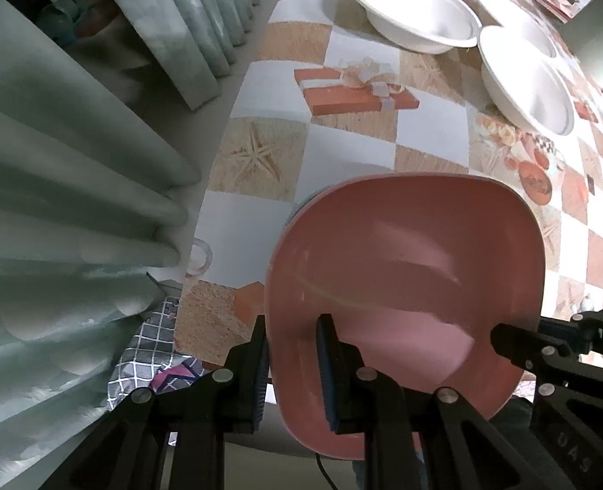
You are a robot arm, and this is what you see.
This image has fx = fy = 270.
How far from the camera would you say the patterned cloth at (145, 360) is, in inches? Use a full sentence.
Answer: The z-distance from the camera to the patterned cloth at (145, 360) is 17.6 in.
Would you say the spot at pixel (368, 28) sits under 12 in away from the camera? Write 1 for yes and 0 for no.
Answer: 1
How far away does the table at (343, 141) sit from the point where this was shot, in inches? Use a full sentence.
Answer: The camera depth at the table at (343, 141) is 7.0 in.
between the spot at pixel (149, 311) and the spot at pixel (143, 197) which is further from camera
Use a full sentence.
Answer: Checking the spot at pixel (149, 311) against the spot at pixel (143, 197), the farther from the camera turns out to be the spot at pixel (149, 311).
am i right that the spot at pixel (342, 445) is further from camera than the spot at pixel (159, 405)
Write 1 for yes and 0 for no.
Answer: 1
